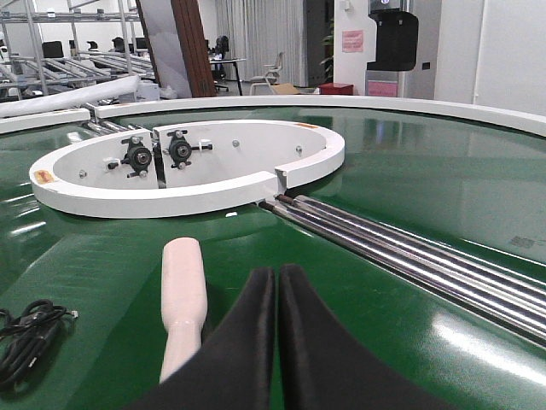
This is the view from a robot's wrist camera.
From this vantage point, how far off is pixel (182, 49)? 78.7 in.
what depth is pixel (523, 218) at 23.5 in.
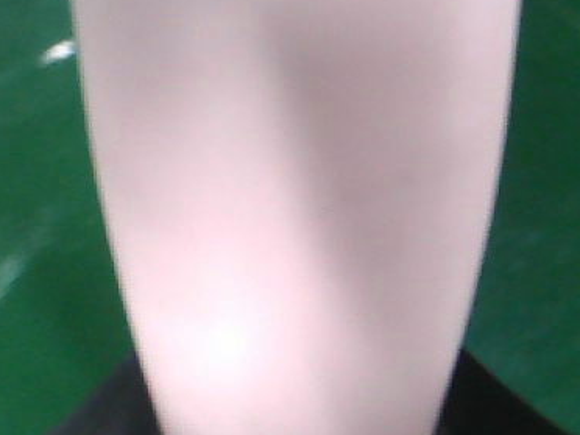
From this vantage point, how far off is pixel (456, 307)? 3.3 in.
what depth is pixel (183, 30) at 2.7 in.
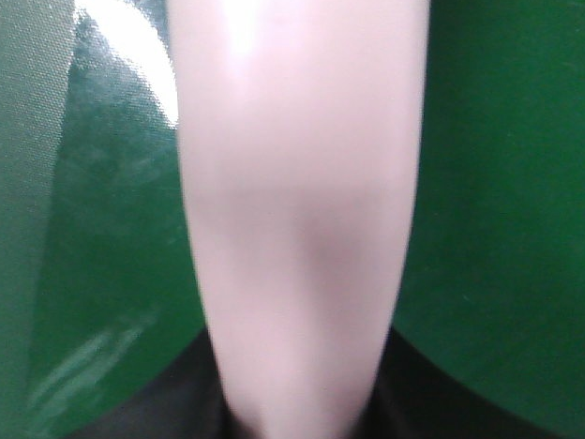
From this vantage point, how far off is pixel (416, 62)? 3.1 in.
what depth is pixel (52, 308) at 8.4 in.
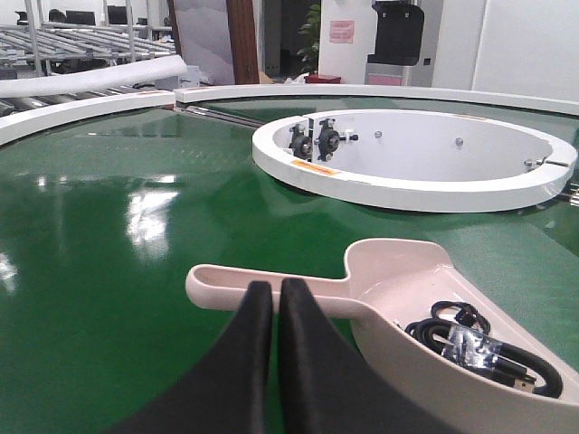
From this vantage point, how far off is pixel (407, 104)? 59.5 in.
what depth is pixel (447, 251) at 20.4 in.
